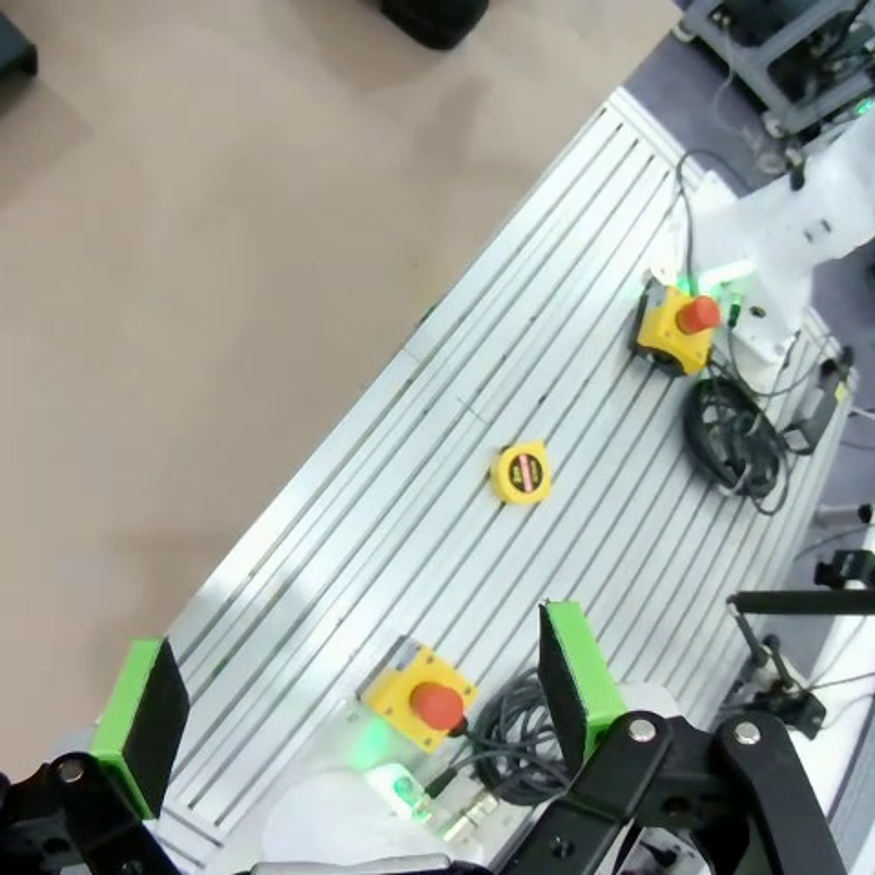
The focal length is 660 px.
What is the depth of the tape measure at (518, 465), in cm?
64.9
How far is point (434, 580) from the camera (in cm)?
62.5
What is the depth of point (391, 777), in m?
0.554
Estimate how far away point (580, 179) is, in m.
0.727
